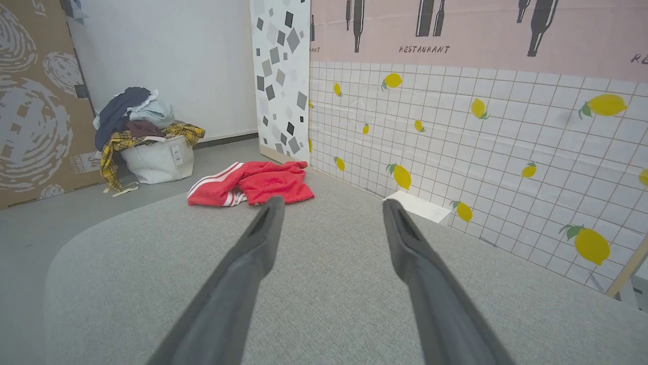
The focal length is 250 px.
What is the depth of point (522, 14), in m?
0.618
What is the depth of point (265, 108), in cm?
157.1
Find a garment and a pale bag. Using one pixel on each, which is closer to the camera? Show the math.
Garment: pixel (250, 181), depth ~ 46.1 cm
Pale bag: pixel (158, 161), depth ~ 132.3 cm
Depths: 46.1 < 132.3
Answer: garment
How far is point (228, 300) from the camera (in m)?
0.067
